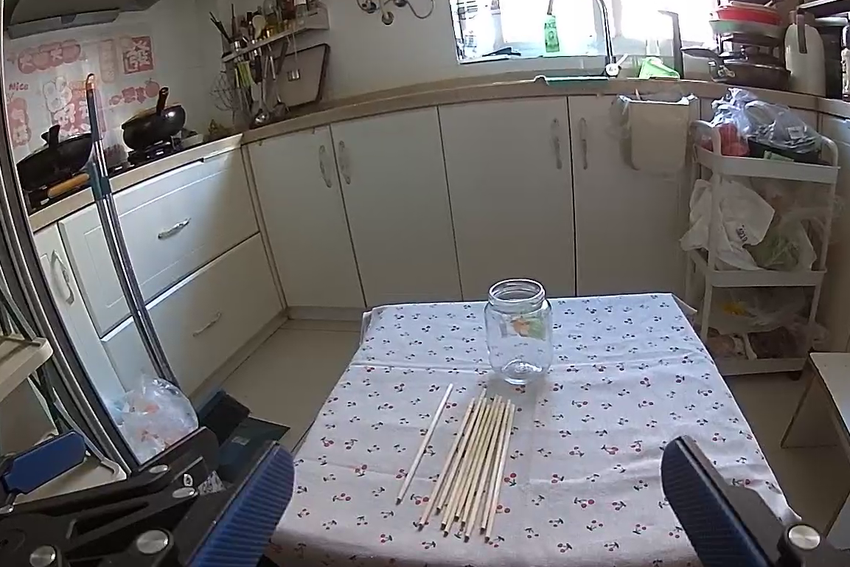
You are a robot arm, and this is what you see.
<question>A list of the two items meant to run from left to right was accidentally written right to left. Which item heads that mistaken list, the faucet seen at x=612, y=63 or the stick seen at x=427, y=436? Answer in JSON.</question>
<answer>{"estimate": "the faucet"}</answer>
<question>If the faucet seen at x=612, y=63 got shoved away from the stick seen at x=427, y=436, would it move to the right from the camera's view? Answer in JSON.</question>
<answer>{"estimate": "yes"}</answer>
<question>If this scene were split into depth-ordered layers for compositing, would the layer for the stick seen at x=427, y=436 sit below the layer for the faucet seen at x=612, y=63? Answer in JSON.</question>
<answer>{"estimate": "no"}</answer>
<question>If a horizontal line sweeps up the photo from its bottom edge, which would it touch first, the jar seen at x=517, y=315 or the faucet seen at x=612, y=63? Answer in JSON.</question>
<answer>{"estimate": "the jar"}</answer>
